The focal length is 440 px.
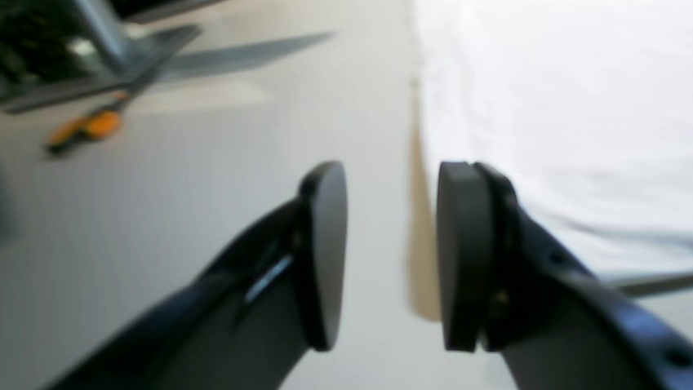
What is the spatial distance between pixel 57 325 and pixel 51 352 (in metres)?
0.025

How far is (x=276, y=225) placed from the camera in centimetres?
9.1

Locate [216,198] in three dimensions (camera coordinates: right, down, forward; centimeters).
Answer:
(-9.3, 0.3, 33.7)

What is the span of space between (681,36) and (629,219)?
0.168m

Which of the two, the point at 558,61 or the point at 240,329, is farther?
the point at 558,61

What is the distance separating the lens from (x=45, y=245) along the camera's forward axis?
39.7cm

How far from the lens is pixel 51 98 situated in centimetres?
75.4

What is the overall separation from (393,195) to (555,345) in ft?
0.609

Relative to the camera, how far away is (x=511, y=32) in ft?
1.185

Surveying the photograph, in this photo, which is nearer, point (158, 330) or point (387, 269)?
point (158, 330)

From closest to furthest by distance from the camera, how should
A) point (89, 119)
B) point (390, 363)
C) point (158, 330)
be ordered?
point (158, 330) < point (390, 363) < point (89, 119)

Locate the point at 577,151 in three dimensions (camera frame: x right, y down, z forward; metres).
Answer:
(0.121, -0.023, 0.221)

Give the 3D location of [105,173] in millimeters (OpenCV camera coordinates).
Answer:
(-237, -20, 476)

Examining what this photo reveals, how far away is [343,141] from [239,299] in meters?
0.261

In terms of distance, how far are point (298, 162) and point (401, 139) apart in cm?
7.9

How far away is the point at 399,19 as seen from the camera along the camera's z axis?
0.491m

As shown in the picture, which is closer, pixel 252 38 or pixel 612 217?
pixel 612 217

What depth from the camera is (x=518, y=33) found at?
35.3 cm

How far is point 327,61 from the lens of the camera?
1.573ft

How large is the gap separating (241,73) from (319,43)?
103mm

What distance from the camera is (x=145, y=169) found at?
1.454 ft

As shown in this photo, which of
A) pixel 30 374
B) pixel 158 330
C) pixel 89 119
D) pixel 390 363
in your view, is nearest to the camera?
pixel 158 330

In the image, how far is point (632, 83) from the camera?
0.810 ft
